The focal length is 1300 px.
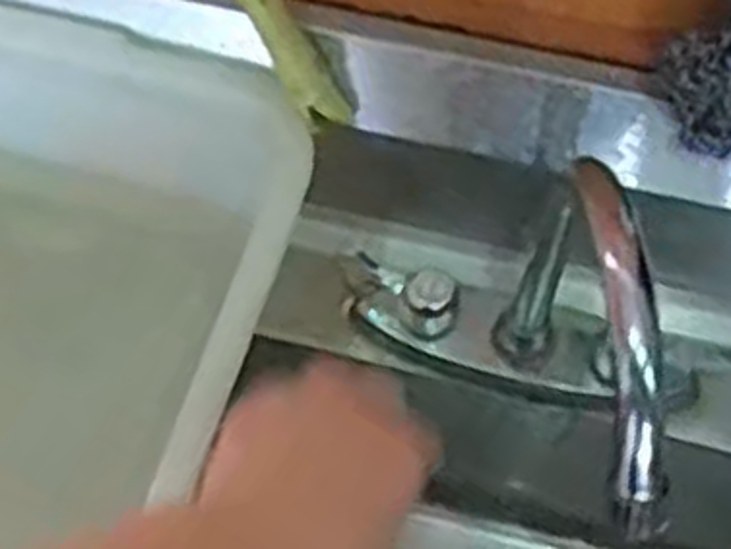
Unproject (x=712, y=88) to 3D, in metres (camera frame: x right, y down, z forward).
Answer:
(0.147, -0.078, 0.565)

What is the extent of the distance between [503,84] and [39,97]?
0.243 metres

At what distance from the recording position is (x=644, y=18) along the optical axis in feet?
2.025

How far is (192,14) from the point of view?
0.658m

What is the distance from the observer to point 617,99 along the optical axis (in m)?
0.625

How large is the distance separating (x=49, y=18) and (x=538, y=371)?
12.16 inches

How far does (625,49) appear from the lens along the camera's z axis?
0.628 m

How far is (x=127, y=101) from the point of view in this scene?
70.5 centimetres

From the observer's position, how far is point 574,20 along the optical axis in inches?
24.81

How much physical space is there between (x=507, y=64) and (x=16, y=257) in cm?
27.4

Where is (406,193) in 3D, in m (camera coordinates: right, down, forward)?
(0.023, -0.046, 0.740)

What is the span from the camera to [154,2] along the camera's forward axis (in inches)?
25.75

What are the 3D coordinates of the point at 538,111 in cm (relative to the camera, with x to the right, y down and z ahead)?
(8.3, -7.8, 63.7)

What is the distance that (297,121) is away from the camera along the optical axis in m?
0.614

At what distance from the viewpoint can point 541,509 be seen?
803 millimetres
